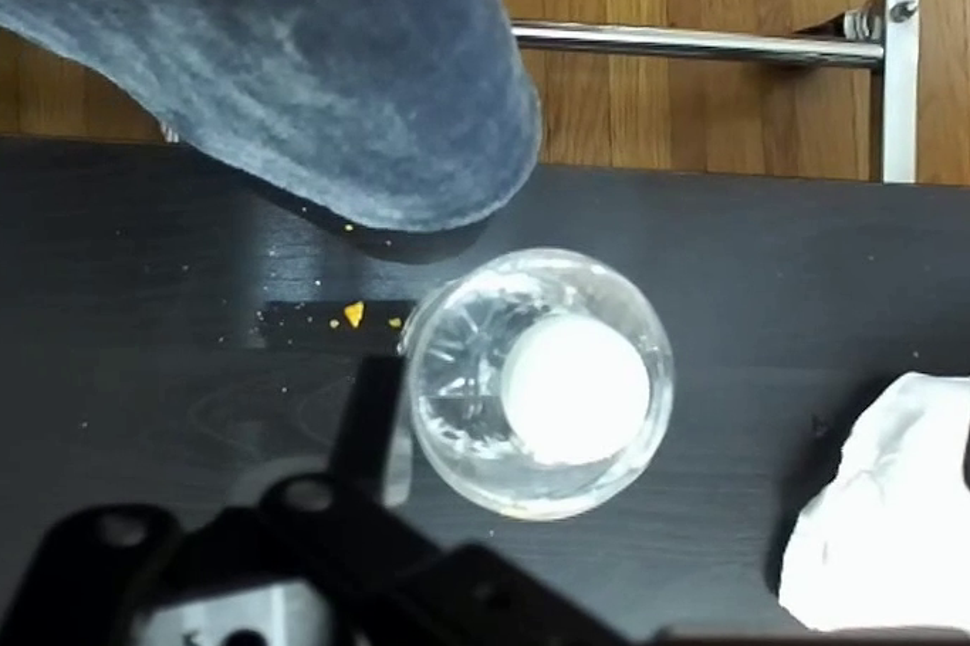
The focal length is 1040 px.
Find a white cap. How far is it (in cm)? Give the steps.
Pixel: (573, 372)
Opposite edges: (500, 389), (649, 389)
Apparent span = 649 − 500 = 149 px
Real span ≈ 3.0 cm
Distance = focal length × real span ÷ apparent span = 1040 × 3.0 ÷ 149 = 20.9 cm
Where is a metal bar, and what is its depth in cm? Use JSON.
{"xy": [655, 41], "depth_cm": 78.5}
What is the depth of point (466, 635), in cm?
8.6
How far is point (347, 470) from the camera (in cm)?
12.2
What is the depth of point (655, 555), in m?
0.416
